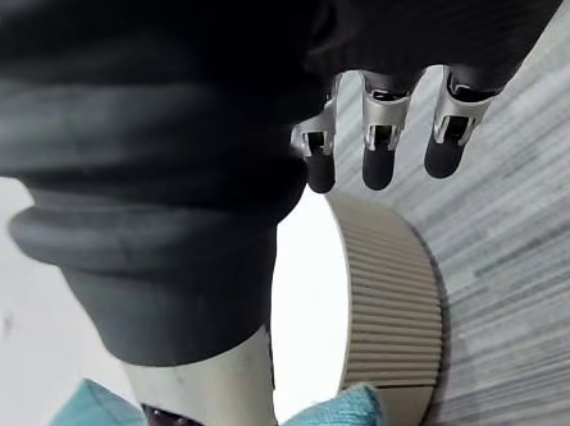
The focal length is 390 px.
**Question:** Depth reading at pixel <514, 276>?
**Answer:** 0.558 m

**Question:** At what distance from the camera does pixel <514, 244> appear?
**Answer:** 0.574 m

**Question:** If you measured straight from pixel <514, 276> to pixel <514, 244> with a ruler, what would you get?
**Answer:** 0.051 m

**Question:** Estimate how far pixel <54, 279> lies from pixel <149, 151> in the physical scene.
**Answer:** 1.099 m

